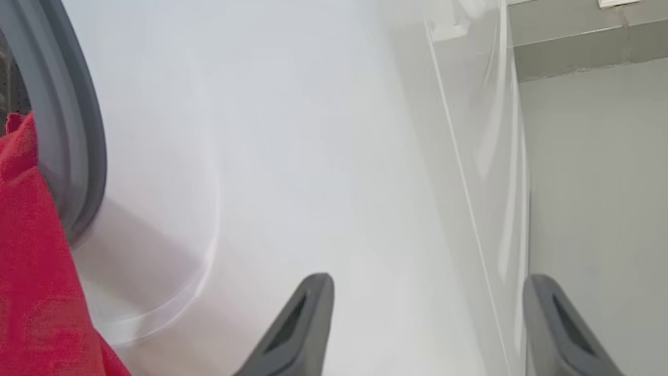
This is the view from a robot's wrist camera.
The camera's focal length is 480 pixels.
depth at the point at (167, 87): 212 millimeters
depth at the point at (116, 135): 244 millimeters
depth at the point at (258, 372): 79 millimeters
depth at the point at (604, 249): 509 millimeters
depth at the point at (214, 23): 168 millimeters
